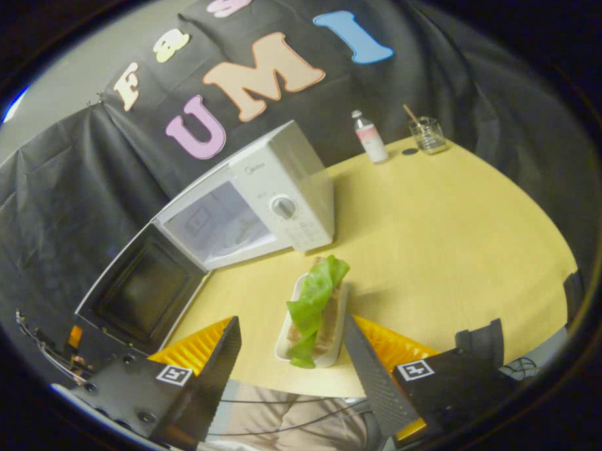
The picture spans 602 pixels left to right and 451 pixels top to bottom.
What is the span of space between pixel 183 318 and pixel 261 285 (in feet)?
0.867

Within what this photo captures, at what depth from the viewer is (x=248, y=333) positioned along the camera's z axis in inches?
12.16

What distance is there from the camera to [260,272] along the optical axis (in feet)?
1.489

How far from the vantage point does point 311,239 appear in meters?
0.400

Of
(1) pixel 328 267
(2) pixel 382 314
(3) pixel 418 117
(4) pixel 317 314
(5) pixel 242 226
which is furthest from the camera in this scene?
(3) pixel 418 117

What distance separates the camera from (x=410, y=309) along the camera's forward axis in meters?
0.215

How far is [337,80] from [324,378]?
0.830m

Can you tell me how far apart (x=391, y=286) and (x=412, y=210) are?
0.191 meters

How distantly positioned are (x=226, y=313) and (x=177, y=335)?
0.592ft

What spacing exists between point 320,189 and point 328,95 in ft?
1.401

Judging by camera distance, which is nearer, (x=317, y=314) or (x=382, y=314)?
(x=317, y=314)

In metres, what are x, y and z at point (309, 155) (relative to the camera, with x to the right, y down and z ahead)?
(0.021, -0.189, 0.477)

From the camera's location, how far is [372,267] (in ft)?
1.015

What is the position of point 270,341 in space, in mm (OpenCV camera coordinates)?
(-45, 203, 276)

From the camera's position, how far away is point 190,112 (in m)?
0.660

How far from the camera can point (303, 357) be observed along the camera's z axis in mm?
126

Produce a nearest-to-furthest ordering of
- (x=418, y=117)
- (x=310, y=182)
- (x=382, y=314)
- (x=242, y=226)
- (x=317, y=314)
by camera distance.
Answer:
(x=317, y=314)
(x=382, y=314)
(x=310, y=182)
(x=242, y=226)
(x=418, y=117)

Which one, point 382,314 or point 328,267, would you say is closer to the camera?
point 328,267

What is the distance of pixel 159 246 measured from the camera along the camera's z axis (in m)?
0.442

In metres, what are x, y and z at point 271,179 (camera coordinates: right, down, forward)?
(-0.047, -0.085, 0.330)

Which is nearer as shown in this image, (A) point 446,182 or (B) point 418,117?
(A) point 446,182

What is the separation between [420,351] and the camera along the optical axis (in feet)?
0.255

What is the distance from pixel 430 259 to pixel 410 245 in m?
0.049
